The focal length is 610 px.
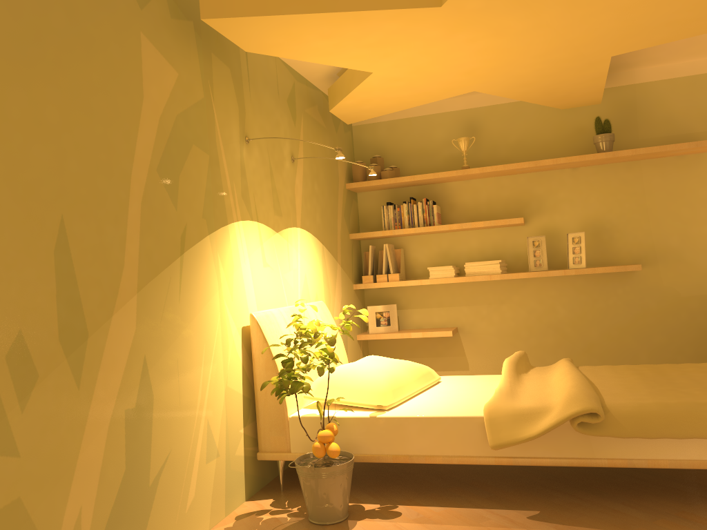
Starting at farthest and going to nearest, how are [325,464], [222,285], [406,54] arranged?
[406,54] → [222,285] → [325,464]

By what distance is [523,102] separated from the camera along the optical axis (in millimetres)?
4732

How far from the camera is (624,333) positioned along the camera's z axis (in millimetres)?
4524

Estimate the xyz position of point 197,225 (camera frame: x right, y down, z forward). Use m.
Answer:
(-0.69, -0.17, 2.70)

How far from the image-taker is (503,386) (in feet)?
9.58

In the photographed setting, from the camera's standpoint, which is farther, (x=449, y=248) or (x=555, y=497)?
(x=449, y=248)

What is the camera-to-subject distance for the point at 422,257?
497 centimetres

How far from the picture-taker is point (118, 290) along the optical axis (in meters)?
2.16

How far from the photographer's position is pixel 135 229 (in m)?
2.28

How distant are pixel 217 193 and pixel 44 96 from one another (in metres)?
1.05

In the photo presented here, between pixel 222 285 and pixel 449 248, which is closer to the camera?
pixel 222 285

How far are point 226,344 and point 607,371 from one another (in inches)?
79.3

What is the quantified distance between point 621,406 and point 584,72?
210cm

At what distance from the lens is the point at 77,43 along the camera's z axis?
6.76ft

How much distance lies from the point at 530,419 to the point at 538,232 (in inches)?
95.0

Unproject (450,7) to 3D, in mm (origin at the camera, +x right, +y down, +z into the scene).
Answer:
(416, -1104, 2628)

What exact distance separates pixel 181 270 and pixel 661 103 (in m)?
3.71

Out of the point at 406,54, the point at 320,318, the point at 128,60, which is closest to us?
the point at 128,60

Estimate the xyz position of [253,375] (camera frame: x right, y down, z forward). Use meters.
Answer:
(-0.51, 0.56, 3.09)

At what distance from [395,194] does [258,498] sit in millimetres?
2811

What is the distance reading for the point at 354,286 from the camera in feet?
15.8

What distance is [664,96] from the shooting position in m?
4.44

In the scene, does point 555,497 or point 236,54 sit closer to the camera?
point 555,497
